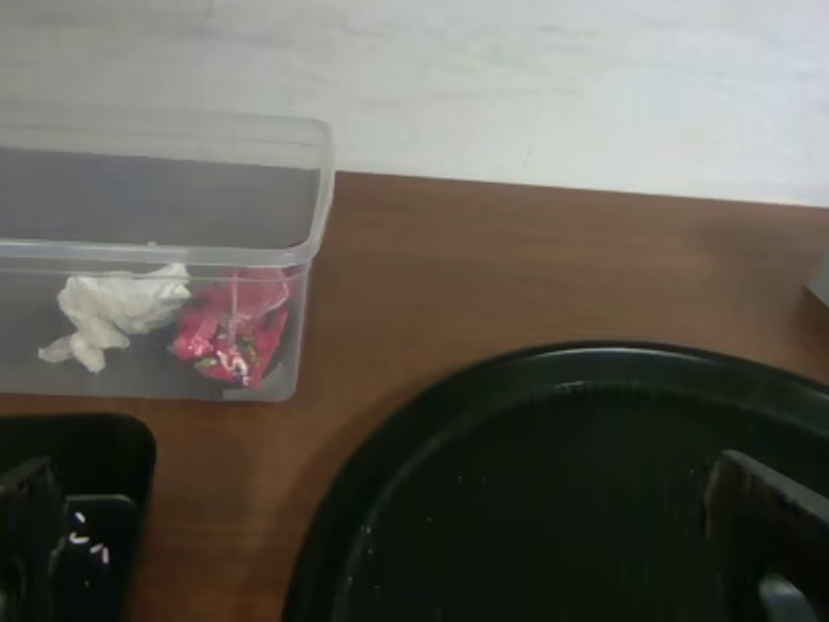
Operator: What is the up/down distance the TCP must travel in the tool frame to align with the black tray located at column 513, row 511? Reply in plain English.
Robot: A correction of 16.2 cm down.
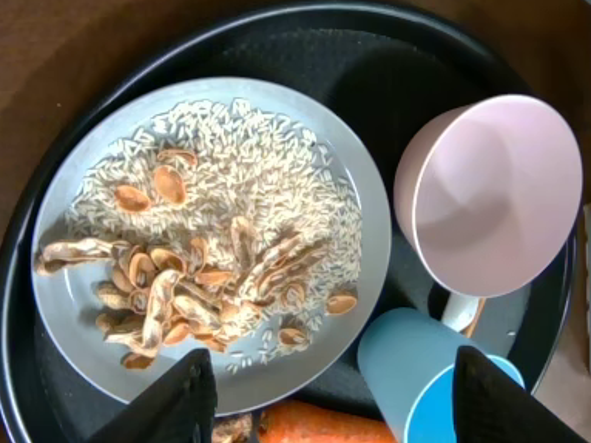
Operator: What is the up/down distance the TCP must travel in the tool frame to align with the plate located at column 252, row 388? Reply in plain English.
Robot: A correction of 15.8 cm down.
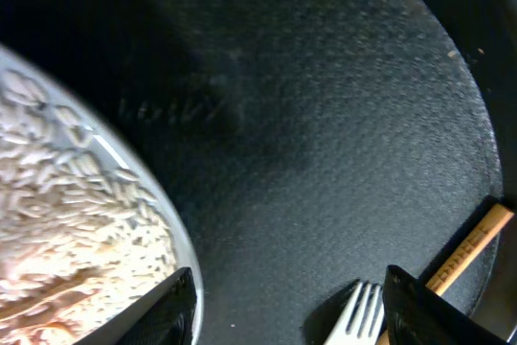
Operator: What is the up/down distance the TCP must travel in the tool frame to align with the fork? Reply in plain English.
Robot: A correction of 5.8 cm down.
